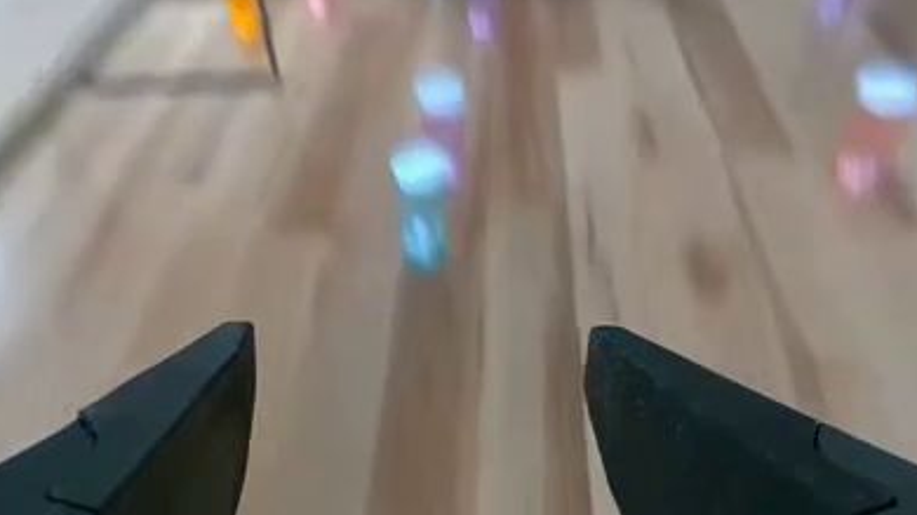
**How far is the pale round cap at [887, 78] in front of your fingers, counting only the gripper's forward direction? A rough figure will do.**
29 centimeters.

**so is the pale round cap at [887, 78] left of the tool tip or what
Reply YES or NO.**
NO.

